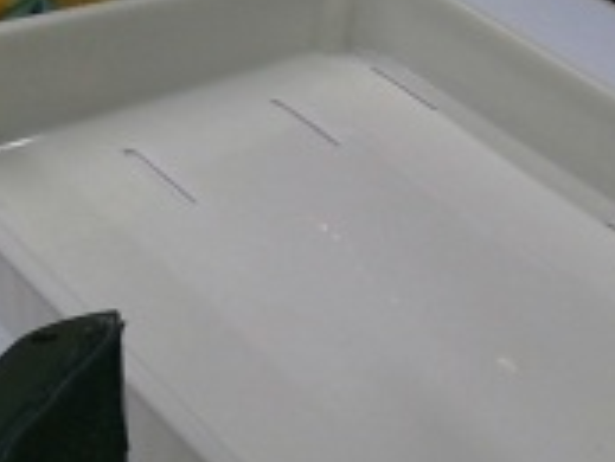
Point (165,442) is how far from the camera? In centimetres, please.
14.5cm

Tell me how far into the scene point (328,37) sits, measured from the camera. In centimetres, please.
32.6cm

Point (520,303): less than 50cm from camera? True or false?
true

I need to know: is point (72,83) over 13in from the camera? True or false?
false

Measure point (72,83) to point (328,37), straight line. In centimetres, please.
11.5cm

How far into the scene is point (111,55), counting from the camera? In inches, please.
10.2in

